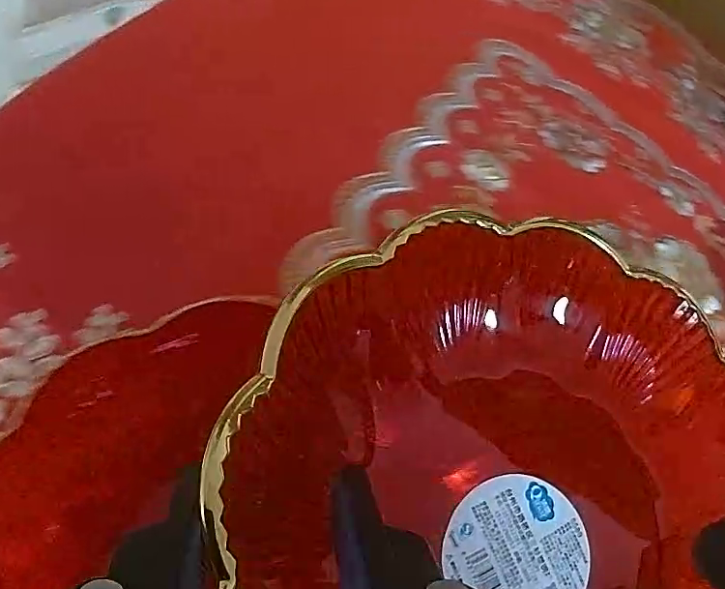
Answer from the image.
Roughly how far is the spot at (539, 257) from the spot at (50, 181) in the actual scene?

Around 21.1 centimetres

Measure the red scalloped dish at (519, 407) to the spot at (322, 401), straight line.

Around 5.9 centimetres

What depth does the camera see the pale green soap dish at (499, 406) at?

Not visible

